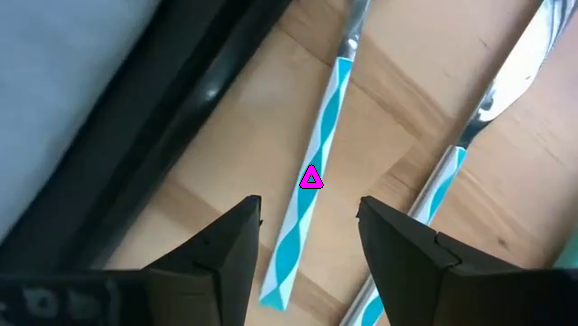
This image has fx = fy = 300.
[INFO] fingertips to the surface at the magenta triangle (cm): 2.7
